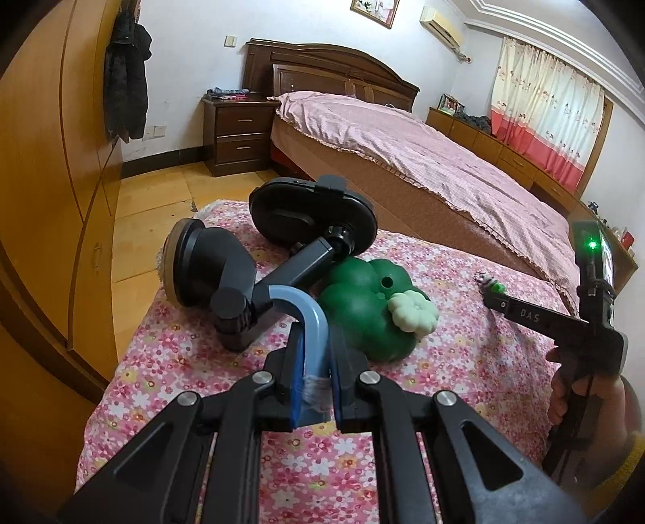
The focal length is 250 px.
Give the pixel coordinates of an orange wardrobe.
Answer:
(48,181)

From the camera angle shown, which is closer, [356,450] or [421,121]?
[356,450]

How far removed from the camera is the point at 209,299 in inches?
5.67

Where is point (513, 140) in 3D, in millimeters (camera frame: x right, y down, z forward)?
(2412, -1564, 2066)

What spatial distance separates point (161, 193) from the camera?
4.072 ft

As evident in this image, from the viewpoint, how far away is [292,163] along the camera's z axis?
1410 millimetres

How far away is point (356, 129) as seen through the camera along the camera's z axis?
110.7 cm

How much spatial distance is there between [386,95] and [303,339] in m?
2.76

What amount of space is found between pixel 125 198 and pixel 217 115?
0.77 meters

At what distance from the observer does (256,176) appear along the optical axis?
155.5 cm

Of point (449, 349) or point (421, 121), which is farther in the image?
point (421, 121)

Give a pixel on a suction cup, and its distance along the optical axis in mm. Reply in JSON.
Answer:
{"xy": [203, 263], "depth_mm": 135}

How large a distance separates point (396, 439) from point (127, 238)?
1307mm

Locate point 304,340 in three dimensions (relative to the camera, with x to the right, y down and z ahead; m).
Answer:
(-0.007, 0.033, 0.107)

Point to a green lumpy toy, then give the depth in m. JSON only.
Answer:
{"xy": [363, 306], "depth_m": 0.163}

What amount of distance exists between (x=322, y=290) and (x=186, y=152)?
1854mm

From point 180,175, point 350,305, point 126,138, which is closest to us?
point 350,305

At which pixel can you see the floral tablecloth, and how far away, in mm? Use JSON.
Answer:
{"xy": [194, 363], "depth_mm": 132}

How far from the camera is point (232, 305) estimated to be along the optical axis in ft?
0.39

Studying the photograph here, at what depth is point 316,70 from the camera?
153.5cm

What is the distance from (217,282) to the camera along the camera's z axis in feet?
0.45
